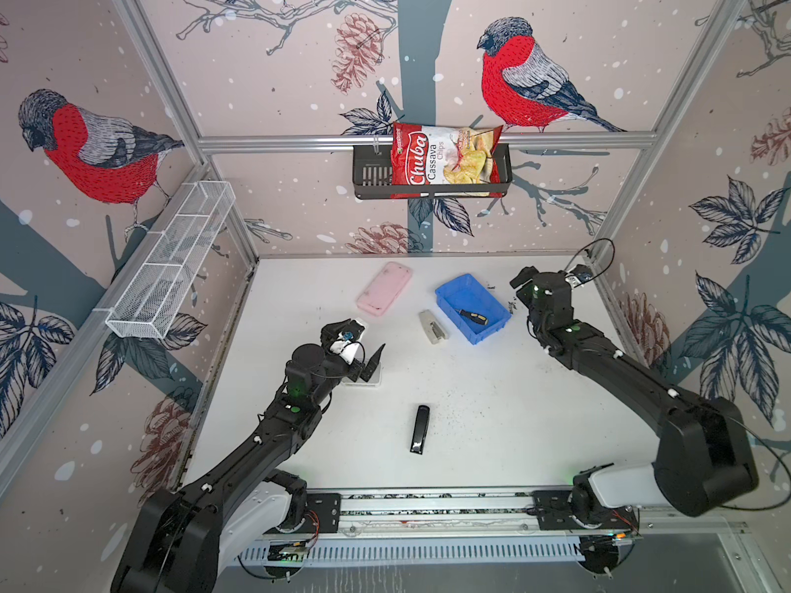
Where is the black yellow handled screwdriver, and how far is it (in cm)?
(480, 318), 103.6 cm
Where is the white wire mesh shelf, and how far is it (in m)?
(153, 297), 0.725 m
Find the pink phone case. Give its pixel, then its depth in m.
(382, 287), 1.131 m
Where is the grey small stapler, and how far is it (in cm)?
(434, 332), 100.2 cm
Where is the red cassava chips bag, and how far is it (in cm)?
(423, 154), 89.1 cm
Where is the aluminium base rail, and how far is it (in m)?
(509, 512), 0.760 m
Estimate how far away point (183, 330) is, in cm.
91.6
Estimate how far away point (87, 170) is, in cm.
64.8
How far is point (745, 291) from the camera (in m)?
0.709
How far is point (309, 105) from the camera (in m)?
0.898
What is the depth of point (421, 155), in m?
0.896
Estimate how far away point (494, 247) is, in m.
1.254
